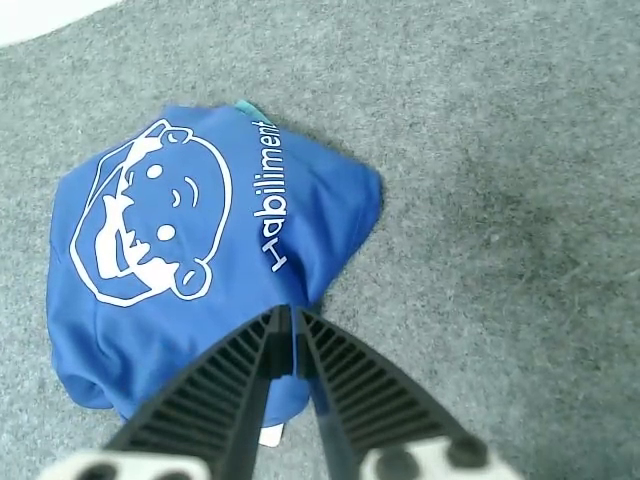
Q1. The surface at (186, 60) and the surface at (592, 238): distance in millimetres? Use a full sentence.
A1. The actual distance between the surface at (186, 60) and the surface at (592, 238) is close to 353 millimetres.

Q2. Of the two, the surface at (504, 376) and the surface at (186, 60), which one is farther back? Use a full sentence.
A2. For the surface at (504, 376) versus the surface at (186, 60), the deeper object is the surface at (186, 60).

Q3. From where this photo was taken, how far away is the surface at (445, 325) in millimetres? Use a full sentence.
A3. Looking through the camera, the surface at (445, 325) is about 297 millimetres away.

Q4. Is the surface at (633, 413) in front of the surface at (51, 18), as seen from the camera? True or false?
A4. true

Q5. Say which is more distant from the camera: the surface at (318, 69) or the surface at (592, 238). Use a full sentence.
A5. Out of the surface at (318, 69) and the surface at (592, 238), the one further from the camera is the surface at (318, 69).

